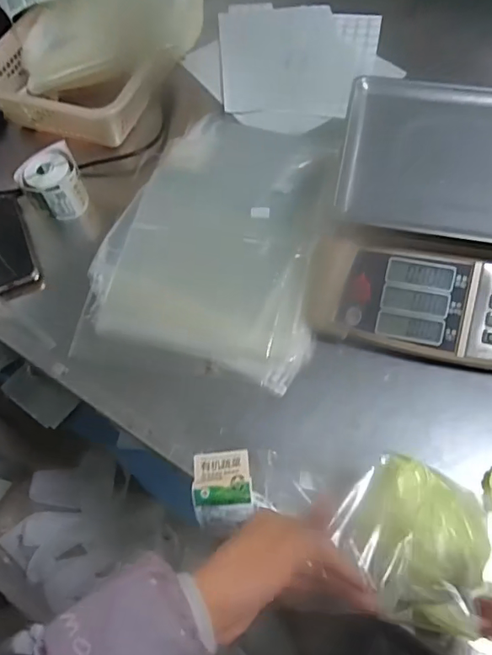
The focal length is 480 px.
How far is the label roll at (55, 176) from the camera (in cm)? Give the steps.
Endpoints: (38, 151), (73, 220)
Physical size ≈ 11.0 cm
Size in the image = √((73 - 38)² + (220 - 151)²) = 77 px
Depth = focal length · physical size / size in the image = 480 · 11.0 / 77 = 68.6 cm
